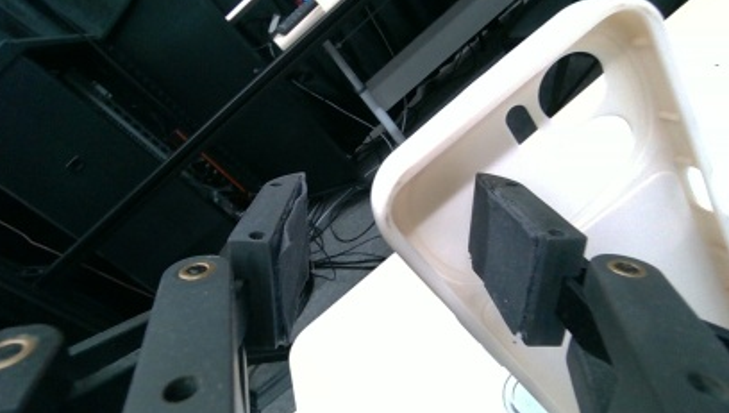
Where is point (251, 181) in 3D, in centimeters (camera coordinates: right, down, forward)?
(-50.1, -11.1, 171.3)

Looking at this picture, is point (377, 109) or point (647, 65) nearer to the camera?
point (647, 65)

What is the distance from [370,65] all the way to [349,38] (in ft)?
0.484

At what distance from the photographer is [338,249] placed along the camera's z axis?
1.599 m

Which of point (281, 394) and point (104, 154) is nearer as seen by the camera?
point (104, 154)

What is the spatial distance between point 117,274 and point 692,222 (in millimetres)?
1256

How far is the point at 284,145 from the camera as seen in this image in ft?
5.186

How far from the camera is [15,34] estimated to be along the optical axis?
116.1 cm

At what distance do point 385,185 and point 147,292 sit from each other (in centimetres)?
124.4

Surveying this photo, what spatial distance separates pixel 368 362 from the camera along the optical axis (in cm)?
28.7

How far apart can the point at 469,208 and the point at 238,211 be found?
1.679 metres

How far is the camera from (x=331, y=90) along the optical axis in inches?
66.28

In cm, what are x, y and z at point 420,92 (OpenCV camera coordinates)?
(28.7, -58.3, 197.3)

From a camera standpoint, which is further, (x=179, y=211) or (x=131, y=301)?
(x=179, y=211)

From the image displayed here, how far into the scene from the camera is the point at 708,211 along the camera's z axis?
4.63 inches

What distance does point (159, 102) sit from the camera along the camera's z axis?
1464 millimetres

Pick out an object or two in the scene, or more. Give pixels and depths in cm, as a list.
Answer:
- cream phone case (560,170): 10.8 cm

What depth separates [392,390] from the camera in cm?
25.6
